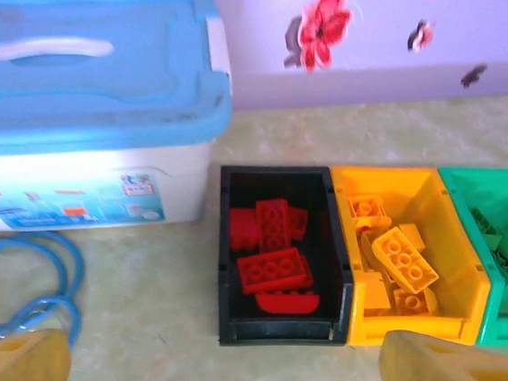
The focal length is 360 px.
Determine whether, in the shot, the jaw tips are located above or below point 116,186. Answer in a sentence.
In the shot, the jaw tips are below point 116,186.
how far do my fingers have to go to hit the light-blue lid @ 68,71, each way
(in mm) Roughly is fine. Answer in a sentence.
My fingers reach the light-blue lid @ 68,71 once I move 143 mm left, 31 mm up and 269 mm forward.
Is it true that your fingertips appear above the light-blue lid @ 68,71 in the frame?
No.
